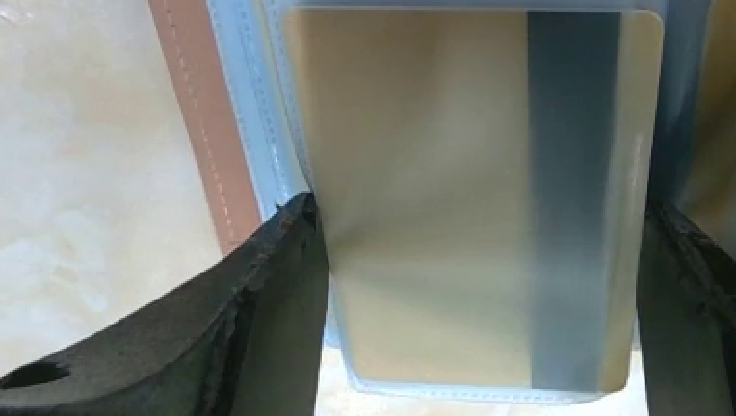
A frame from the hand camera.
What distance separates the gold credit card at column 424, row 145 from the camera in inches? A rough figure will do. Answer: Approximately 5in.
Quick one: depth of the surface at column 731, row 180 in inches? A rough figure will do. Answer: Looks like 5in.
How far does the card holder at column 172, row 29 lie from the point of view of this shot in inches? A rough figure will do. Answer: It's roughly 6in from the lens.
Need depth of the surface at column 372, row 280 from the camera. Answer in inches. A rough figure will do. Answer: It's 6in away.
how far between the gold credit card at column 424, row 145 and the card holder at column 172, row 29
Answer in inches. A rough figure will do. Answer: About 2in apart.
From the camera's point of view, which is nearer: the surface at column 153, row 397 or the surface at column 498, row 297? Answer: The surface at column 153, row 397, by the look of it.
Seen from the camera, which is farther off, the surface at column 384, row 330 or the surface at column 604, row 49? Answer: The surface at column 384, row 330 is the more distant one.
